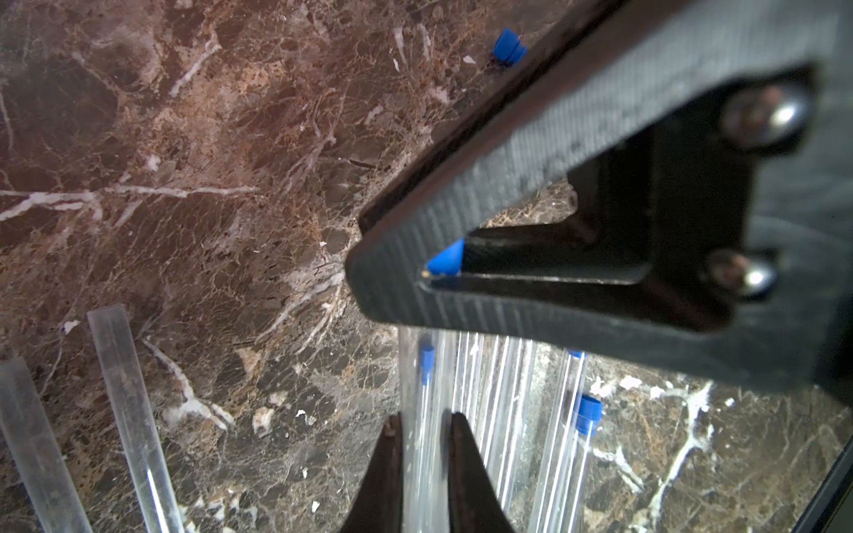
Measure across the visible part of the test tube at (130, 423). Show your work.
Physical size ≈ 2.1 cm
Endpoints: (117, 427), (153, 417)
Apparent size = √((153 − 117)² + (427 − 417)²) = 37 px
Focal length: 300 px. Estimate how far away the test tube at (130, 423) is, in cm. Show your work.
Depth = focal length × physical size / apparent size = 300 × 2.1 / 37 = 17.0 cm
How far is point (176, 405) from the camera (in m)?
0.178
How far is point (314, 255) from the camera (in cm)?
18.9
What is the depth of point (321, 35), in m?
0.195
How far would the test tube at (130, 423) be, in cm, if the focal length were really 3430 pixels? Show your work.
Depth = focal length × physical size / apparent size = 3430 × 2.1 / 37 = 194.7 cm
